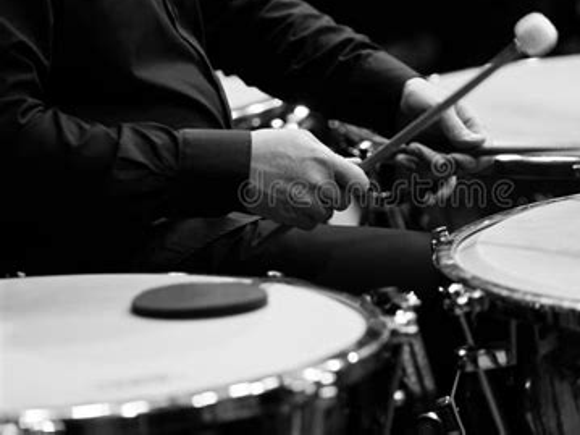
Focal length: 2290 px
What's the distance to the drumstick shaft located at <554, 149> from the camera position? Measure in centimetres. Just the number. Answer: 243.8
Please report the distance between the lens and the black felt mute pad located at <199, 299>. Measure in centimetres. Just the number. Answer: 190.7
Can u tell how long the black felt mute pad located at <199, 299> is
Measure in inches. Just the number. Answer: 4.5
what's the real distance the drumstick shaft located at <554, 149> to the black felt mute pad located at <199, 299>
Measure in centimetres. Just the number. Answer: 64.3
